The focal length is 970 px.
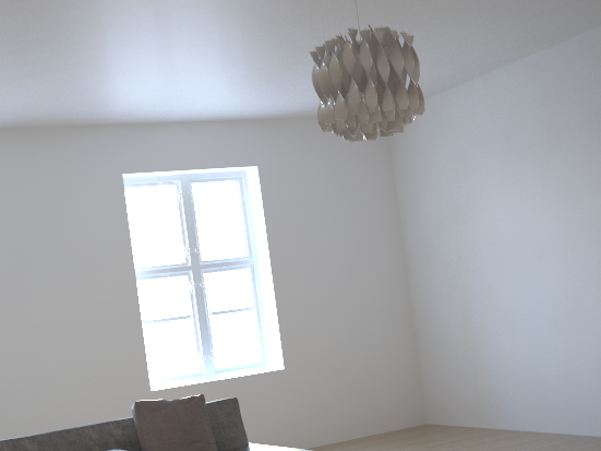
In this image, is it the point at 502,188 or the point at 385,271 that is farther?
the point at 385,271

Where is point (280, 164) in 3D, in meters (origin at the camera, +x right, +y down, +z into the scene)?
(-0.17, -0.51, 8.27)

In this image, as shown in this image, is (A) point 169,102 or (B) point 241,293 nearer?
(A) point 169,102

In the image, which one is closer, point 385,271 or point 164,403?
point 164,403

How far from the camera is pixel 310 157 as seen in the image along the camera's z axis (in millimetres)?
8425

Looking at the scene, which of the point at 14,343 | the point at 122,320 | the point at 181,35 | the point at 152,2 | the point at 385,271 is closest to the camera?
the point at 152,2

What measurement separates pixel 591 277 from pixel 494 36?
1808 millimetres

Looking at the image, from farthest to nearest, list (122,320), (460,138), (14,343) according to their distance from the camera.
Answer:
(460,138), (122,320), (14,343)

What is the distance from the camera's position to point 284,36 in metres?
5.84

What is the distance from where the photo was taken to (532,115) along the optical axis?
24.1ft

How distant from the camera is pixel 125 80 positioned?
627cm

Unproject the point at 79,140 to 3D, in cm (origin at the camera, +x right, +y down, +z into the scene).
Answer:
(-170, -66, 740)

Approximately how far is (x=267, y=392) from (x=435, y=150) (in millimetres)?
2472

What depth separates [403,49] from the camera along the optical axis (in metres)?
3.19

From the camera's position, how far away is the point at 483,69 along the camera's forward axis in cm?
757

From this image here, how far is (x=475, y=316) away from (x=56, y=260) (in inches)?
134

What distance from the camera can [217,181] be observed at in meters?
8.21

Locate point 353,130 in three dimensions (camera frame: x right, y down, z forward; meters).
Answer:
(0.17, -0.31, 3.22)

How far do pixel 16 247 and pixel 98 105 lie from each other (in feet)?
4.02

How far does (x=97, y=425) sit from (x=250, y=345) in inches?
131

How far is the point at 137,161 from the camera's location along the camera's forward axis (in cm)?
762

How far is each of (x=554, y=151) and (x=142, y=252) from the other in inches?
128

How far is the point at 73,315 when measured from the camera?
7.18 metres
